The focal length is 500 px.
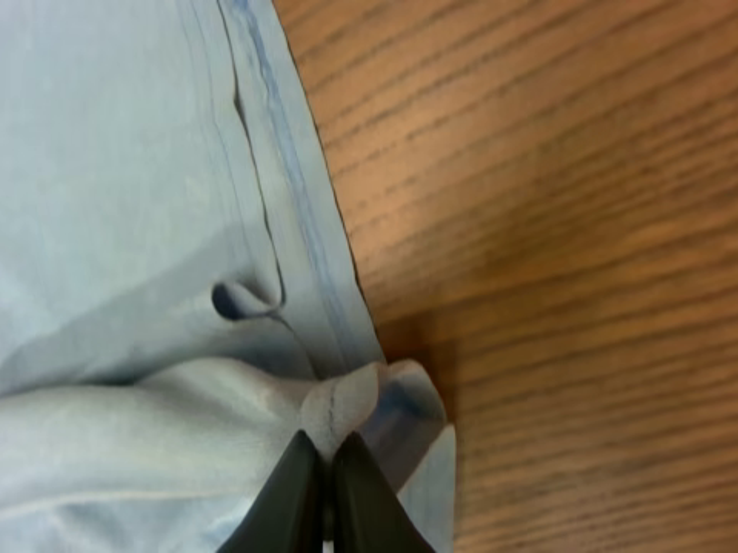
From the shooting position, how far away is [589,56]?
0.503 ft

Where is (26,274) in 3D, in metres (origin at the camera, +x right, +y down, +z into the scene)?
(-0.141, -0.001, 0.193)

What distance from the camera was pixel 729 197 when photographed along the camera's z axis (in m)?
0.154

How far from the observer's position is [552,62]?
0.509ft

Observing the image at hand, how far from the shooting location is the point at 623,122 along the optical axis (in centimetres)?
15.5

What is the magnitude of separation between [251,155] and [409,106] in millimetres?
57

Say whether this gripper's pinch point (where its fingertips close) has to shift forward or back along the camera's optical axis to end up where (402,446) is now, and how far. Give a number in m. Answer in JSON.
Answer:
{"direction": "forward", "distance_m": 0.068}

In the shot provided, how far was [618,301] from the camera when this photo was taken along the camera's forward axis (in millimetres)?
163

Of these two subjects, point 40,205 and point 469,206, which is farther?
point 40,205

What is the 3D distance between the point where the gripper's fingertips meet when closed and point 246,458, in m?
0.092

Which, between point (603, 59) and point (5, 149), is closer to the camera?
point (603, 59)

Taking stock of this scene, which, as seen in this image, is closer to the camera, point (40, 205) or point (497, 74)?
point (497, 74)

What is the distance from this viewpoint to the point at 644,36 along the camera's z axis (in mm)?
151

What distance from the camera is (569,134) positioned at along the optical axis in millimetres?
157

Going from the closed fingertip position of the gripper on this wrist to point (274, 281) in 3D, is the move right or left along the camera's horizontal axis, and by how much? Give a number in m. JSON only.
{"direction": "left", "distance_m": 0.026}

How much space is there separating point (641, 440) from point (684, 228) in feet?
0.226

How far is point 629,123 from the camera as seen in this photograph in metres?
0.155

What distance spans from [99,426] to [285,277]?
93 millimetres

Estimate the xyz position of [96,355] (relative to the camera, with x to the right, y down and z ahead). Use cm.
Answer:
(-11.1, 3.2, 19.4)

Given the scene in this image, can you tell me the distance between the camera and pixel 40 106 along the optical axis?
18.1cm

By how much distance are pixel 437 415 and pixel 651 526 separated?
0.259 feet

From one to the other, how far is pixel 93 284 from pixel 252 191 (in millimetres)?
78

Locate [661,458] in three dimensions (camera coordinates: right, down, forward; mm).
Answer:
(94, 59, 169)

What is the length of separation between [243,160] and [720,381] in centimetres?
17.0

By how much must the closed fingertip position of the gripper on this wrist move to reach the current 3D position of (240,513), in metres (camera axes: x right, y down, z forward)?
(-0.041, 0.058, 0.095)
